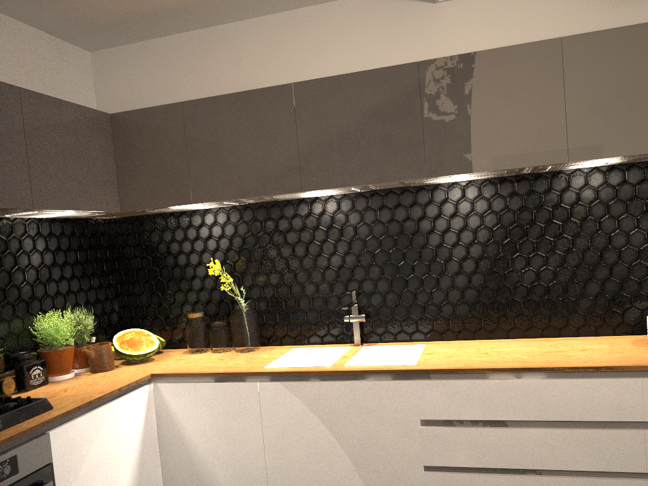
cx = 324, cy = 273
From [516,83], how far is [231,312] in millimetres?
1844

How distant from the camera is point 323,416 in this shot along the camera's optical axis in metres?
2.53

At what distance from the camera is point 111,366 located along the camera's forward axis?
2.93 meters

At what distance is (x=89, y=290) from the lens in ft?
10.7

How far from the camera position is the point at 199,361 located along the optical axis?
2.96 m

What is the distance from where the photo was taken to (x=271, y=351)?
10.1ft

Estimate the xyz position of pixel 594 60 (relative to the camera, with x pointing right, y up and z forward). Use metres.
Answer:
(1.13, 0.89, 2.34)

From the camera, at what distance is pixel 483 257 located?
2.86 m

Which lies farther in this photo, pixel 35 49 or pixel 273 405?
pixel 35 49

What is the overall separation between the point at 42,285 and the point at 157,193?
0.76 m

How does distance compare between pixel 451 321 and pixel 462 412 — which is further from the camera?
pixel 451 321

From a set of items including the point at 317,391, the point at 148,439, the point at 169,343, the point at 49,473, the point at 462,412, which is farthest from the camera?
the point at 169,343

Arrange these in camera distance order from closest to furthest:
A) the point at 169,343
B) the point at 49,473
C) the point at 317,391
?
the point at 49,473
the point at 317,391
the point at 169,343

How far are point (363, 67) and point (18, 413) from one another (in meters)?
2.28

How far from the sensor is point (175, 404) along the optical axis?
2740 millimetres

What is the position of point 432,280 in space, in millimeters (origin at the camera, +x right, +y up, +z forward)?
(569, -32, 2935)

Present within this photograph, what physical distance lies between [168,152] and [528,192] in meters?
1.84

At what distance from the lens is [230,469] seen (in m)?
2.69

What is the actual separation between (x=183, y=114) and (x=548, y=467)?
7.79ft

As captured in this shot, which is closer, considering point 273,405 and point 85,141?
point 273,405

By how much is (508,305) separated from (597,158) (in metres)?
0.83

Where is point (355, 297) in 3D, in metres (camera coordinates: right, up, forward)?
(0.17, -0.12, 3.00)

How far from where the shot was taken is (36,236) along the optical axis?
2.89 metres
